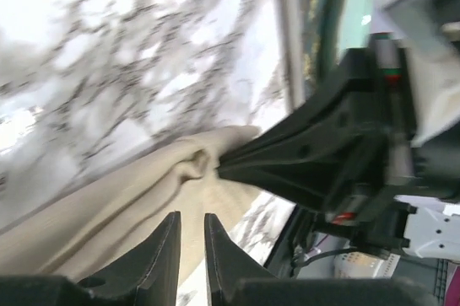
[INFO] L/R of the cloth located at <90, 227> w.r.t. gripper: left
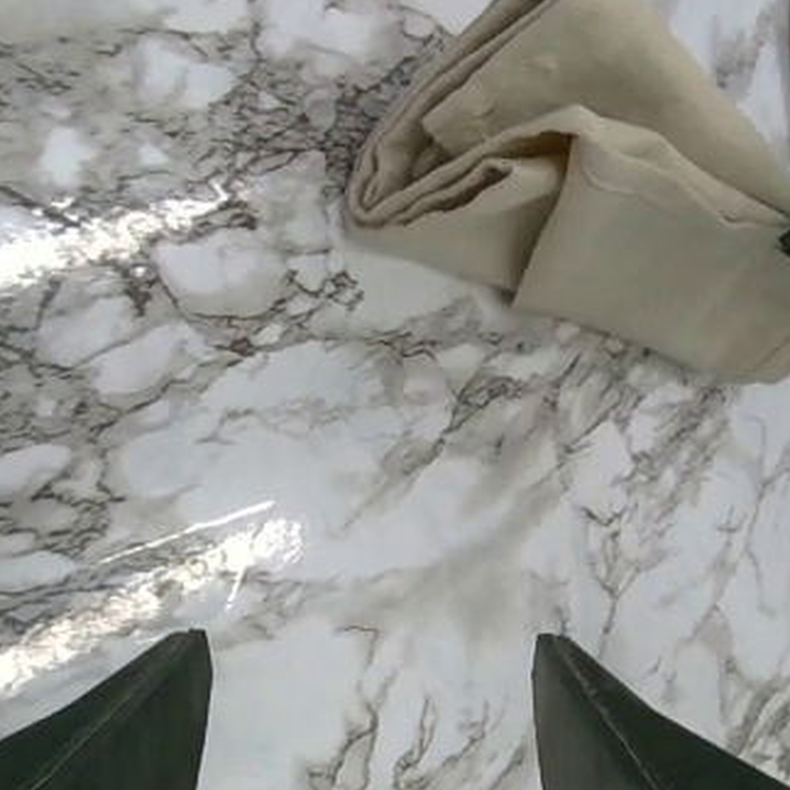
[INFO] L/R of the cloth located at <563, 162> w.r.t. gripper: right
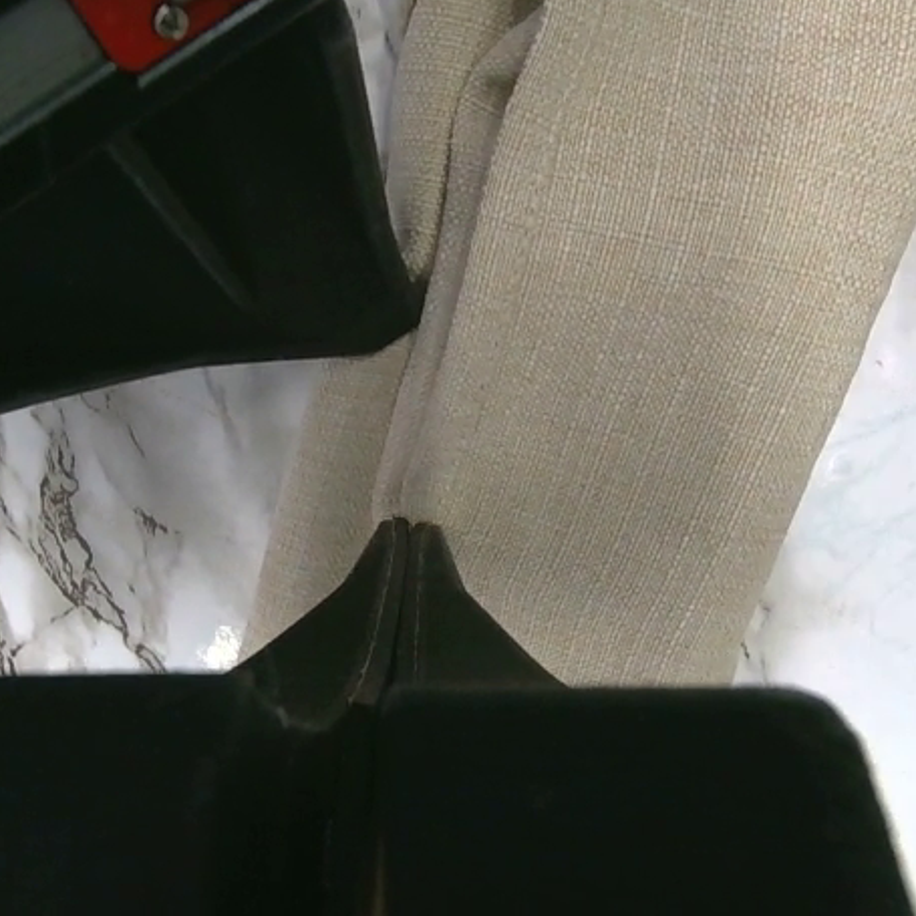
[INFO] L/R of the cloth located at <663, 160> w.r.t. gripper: right
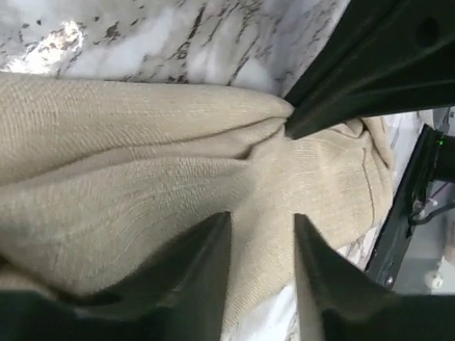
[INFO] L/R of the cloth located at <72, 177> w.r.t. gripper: left
